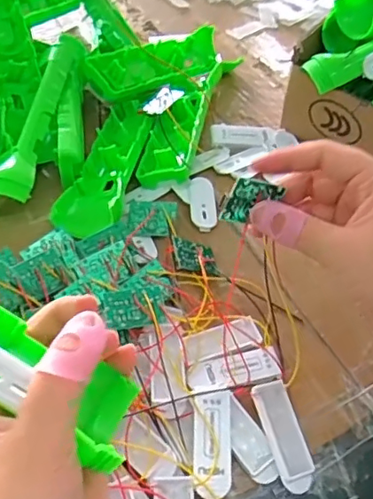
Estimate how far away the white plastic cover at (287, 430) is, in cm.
30.3
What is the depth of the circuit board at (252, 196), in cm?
29.7
